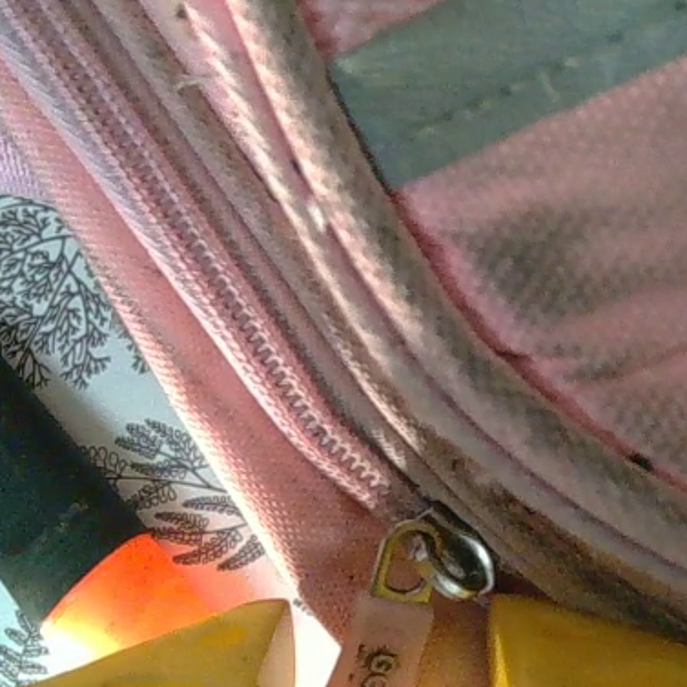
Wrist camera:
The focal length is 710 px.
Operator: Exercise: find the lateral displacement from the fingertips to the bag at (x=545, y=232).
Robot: Right: 0.015 m.
